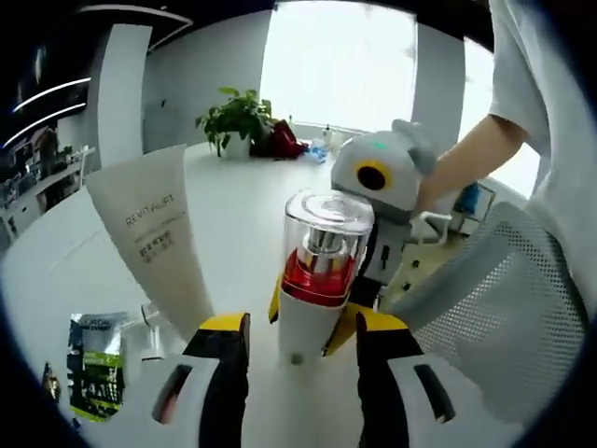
**Question:** Could you check if the white counter seen at <233, 205> is closer to the camera than 0.2 m?
**Answer:** nope

**Question:** depth of point <334, 126>
**Answer:** 2.053 m

**Question:** Compare the depth of the tall white tube seen at <154, 233> and point <356, 100>. Which is farther?
**Answer:** point <356, 100>

**Question:** how far apart the tall white tube seen at <154, 233> and the white counter seen at <233, 205>
**Answer:** 0.367 m

**Question:** So which is further, point <400, 169> or point <154, 295>?
**Answer:** point <400, 169>

**Question:** Work out how far point <198, 102> is from the camera's viewpoint.
**Answer:** 2.094 m

**Question:** Would point <335, 87> be farther from the viewpoint than point <323, 172>?
**Answer:** yep

